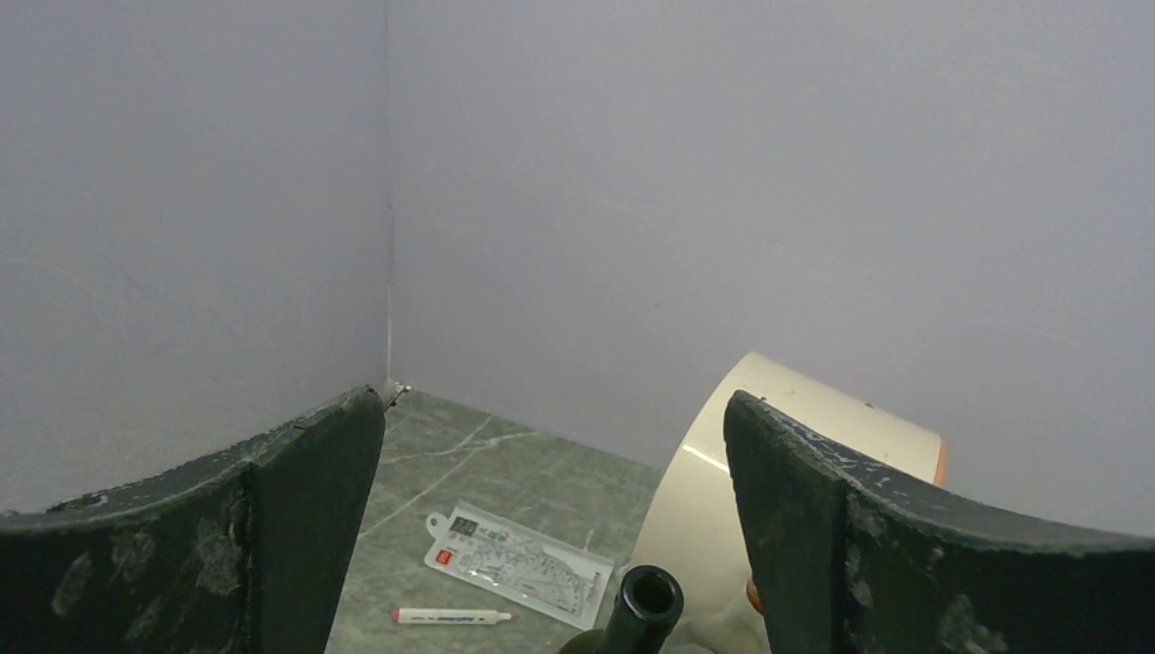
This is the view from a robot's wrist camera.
[request] How wide does the printed packet measure, in centimetres? Answer in a sentence.
[reply] It measures about 7.4 centimeters.
[request] Along its longest axis, how long is the printed packet, in centimetres? Tell me briefly.
[reply] close to 19.0 centimeters
[request] What's the distance from my viewpoint to the white pen, in centimetres? Answer in a sentence.
[reply] Its depth is about 52.9 centimeters.
[request] Give me the range from the camera to the printed packet. Give it in centimetres. Tell me briefly.
[reply] Maybe 59.2 centimeters.
